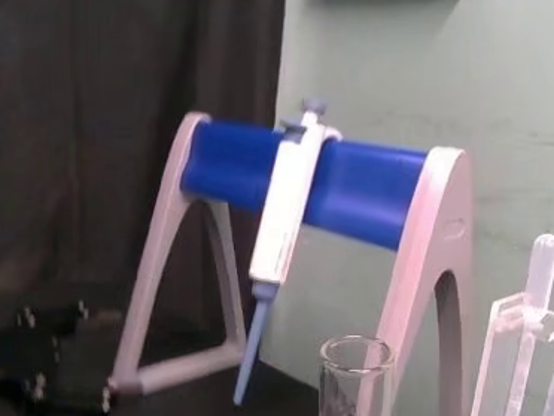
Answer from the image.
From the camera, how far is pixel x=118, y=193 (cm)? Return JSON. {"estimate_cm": 90}
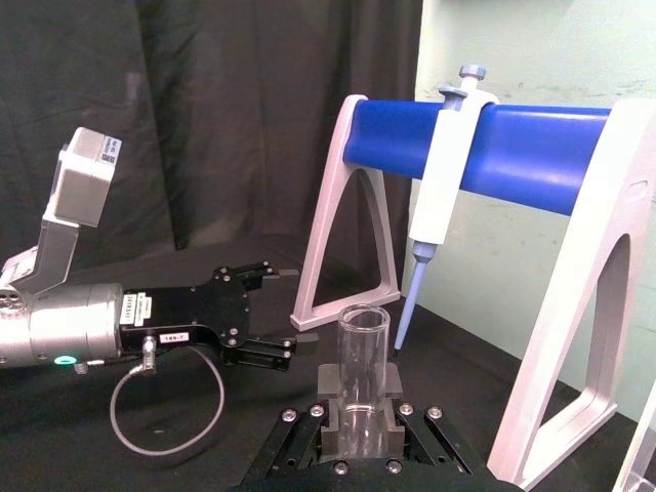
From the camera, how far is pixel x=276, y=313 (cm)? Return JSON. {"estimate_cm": 54}
